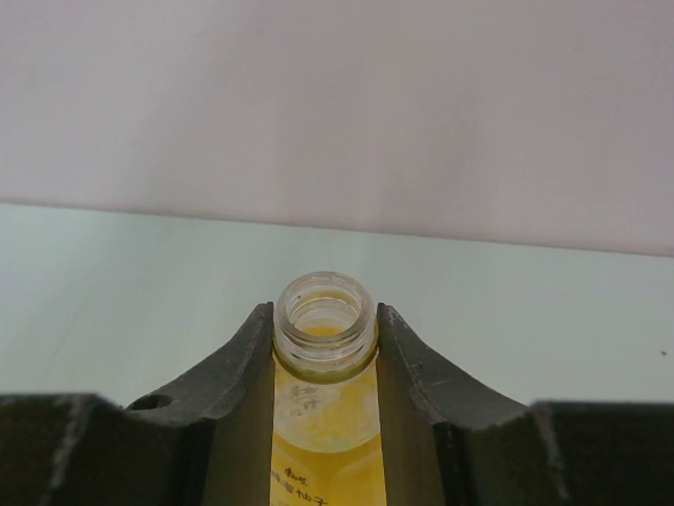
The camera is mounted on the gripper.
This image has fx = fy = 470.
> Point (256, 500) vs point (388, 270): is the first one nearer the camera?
Yes
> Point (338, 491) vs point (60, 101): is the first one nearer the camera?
Yes
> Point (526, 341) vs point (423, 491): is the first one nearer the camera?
No
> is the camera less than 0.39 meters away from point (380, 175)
No
